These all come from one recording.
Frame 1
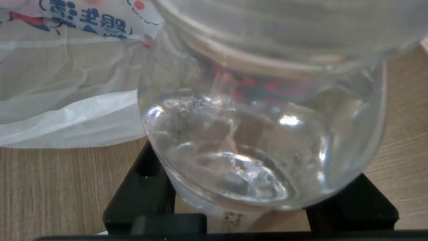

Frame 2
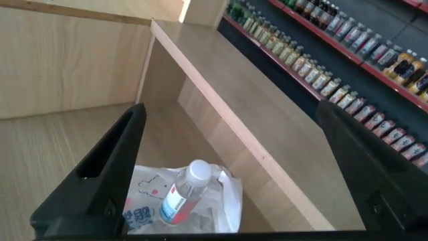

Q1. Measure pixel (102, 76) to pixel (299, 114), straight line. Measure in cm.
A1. 42.6

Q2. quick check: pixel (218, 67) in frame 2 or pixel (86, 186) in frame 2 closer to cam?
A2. pixel (86, 186) in frame 2

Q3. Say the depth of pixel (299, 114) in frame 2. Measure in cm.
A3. 38.5

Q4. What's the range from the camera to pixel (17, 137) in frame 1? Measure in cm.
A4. 14.5

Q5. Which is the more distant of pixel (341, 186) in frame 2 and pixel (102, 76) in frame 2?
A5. pixel (102, 76) in frame 2

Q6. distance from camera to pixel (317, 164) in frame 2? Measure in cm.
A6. 30.2

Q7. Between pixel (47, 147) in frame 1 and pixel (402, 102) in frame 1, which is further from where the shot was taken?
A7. pixel (402, 102) in frame 1

